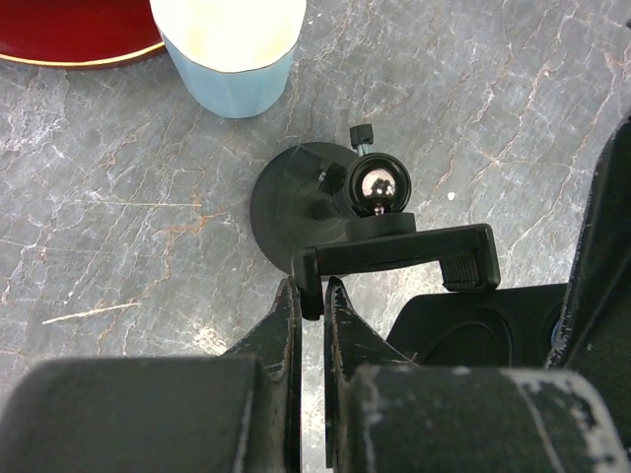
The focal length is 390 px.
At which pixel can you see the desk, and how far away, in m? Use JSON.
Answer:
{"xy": [119, 197], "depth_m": 0.296}

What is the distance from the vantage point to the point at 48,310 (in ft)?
0.94

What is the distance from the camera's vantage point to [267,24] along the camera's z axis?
0.686 feet

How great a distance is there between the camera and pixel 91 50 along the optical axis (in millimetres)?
284

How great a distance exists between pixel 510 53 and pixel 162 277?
370 millimetres

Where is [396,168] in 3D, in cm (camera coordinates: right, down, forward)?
(3.1, -2.8, 15.9)

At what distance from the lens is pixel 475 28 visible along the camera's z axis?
1.165 ft

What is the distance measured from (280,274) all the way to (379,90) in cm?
18.1

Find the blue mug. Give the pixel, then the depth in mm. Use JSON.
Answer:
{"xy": [232, 79], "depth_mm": 214}

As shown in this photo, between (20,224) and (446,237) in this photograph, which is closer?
(446,237)

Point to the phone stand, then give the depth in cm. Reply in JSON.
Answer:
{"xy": [296, 202], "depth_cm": 30.3}

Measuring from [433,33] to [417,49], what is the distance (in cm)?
2.2

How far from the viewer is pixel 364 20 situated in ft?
1.10

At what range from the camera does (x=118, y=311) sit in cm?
29.3

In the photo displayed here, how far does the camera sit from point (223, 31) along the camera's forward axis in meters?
0.20

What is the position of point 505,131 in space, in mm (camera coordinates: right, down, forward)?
(171, -99, 357)

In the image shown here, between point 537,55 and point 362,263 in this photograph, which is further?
point 537,55

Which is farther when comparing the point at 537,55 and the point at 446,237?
the point at 537,55

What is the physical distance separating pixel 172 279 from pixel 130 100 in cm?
14.4

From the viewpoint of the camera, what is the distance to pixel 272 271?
31.5cm
